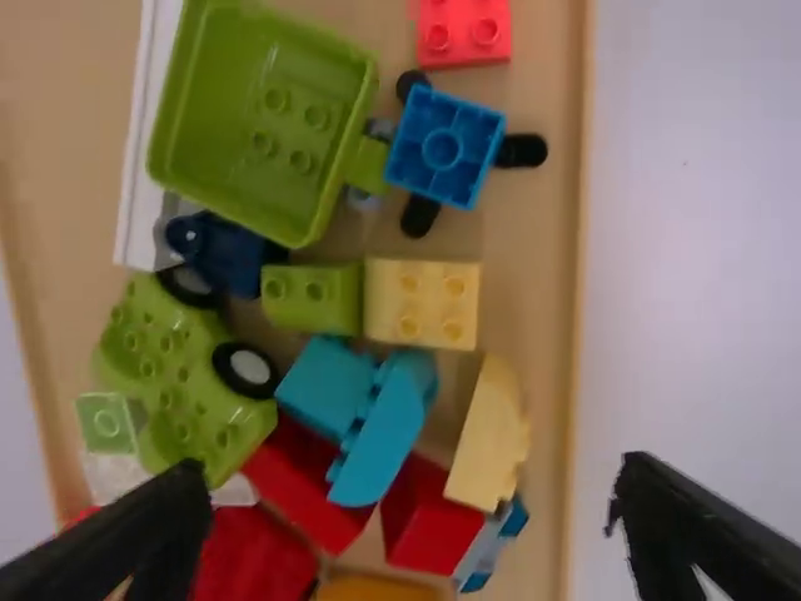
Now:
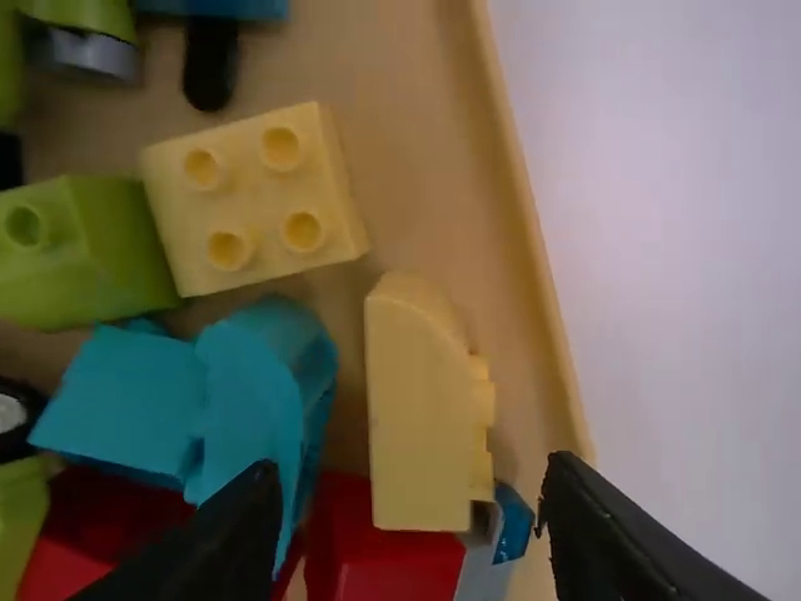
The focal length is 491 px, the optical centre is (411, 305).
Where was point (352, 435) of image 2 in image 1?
[434, 437]
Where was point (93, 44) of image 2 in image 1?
[370, 203]
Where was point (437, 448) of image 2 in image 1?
[488, 464]
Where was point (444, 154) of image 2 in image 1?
[538, 301]
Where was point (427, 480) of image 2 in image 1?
[478, 479]
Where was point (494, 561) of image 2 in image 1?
[499, 534]
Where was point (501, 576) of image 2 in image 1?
[500, 543]
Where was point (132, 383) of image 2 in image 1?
[333, 378]
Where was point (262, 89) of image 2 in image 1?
[445, 235]
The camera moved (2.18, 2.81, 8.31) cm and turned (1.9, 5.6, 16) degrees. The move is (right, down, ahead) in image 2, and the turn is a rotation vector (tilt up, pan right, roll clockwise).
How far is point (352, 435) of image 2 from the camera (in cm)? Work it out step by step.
Same point in image 1: (434, 437)
Lens distortion: small
With the camera's turn undone = (434, 437) rotated by (-1.9, -5.6, -16) degrees = (425, 449)
Parallax in x = 425 - 352 = 73 px
Pixels from centre = 425 - 411 = 14 px
Depth = (focal length · move right - pixels from centre · move ahead) / parallax = (491 · 2.18 - 14 · 8.31) / 73 = (1070.38 - 116.34) / 73 = 954.04 / 73 = 13.1 cm
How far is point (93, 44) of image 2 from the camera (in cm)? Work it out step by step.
Same point in image 1: (370, 203)
Lens distortion: small
With the camera's turn undone = (370, 203) rotated by (-1.9, -5.6, -16) degrees = (297, 240)
Parallax in x = 297 - 93 = 204 px
Pixels from centre = 297 - 411 = -114 px
Depth = (focal length · move right - pixels from centre · move ahead) / parallax = (491 · 2.18 - (-114) · 8.31) / 204 = (1070.38 - (-947.34)) / 204 = 2017.72 / 204 = 9.9 cm
